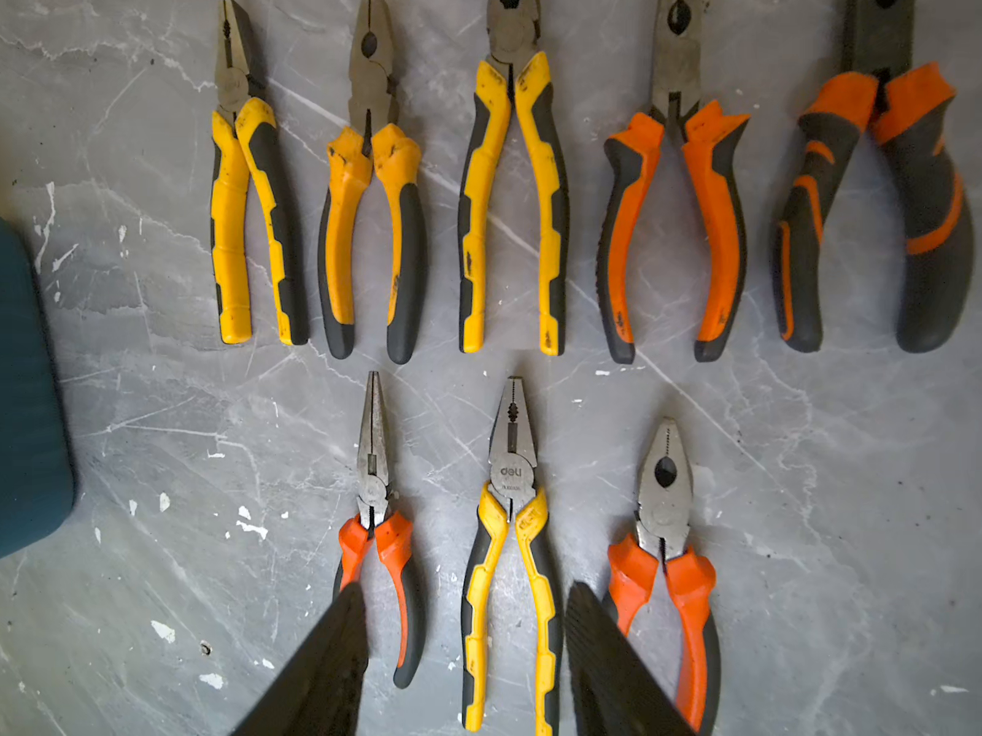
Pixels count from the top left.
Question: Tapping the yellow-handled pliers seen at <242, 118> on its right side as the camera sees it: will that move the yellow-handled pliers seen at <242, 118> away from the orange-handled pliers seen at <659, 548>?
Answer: yes

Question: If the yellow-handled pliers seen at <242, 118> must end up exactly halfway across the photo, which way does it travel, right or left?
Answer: right

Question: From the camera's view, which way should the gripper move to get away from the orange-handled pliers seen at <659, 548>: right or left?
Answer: left

